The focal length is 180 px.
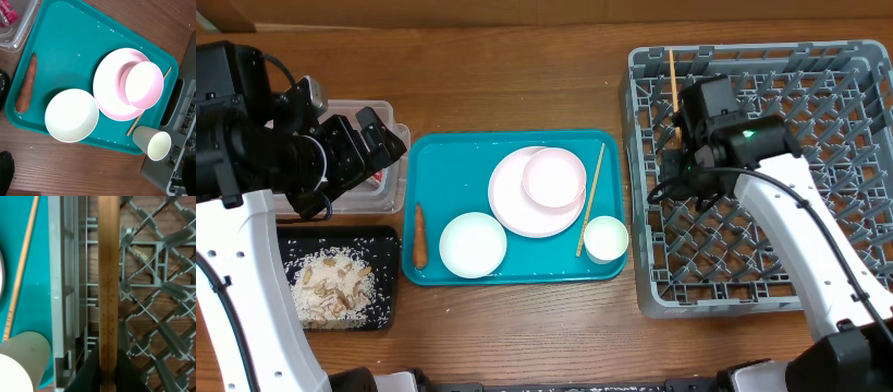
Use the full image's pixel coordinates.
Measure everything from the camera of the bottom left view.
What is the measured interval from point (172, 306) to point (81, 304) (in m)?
0.124

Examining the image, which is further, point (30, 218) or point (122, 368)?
point (30, 218)

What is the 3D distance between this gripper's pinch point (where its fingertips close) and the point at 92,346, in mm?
150

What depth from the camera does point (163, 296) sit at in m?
0.231

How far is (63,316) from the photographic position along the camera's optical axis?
146mm

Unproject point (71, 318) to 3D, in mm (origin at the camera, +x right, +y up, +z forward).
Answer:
(-25, -24, 170)

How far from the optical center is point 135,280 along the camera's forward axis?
0.225m

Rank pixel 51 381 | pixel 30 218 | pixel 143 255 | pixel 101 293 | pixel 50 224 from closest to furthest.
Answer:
1. pixel 101 293
2. pixel 50 224
3. pixel 143 255
4. pixel 30 218
5. pixel 51 381

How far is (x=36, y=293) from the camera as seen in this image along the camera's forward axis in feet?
0.817

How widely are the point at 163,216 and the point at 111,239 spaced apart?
184mm

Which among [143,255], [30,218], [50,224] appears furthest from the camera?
[30,218]

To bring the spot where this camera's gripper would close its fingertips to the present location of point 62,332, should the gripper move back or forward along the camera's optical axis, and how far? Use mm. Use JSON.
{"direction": "forward", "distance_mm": 52}

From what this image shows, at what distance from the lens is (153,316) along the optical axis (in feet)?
0.738

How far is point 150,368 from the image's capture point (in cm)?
23.2

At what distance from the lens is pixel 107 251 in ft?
0.201

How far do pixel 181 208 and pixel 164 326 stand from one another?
5.48 inches

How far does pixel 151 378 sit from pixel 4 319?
0.229 m

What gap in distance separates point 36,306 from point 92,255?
0.106 m

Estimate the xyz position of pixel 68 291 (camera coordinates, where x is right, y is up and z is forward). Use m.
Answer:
(-0.026, 0.002, 0.162)

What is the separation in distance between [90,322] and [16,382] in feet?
0.361

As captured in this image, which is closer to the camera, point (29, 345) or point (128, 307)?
point (29, 345)

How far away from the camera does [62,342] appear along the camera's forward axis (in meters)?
0.148

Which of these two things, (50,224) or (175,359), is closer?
(50,224)

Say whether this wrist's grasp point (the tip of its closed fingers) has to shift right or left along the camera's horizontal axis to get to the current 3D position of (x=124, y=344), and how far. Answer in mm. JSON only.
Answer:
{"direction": "right", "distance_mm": 20}

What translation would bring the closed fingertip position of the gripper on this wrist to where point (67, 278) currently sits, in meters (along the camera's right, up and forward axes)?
(-0.032, 0.048, 0.064)

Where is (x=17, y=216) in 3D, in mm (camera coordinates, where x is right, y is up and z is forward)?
(-105, 101, 235)

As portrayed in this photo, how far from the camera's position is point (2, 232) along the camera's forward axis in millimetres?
238
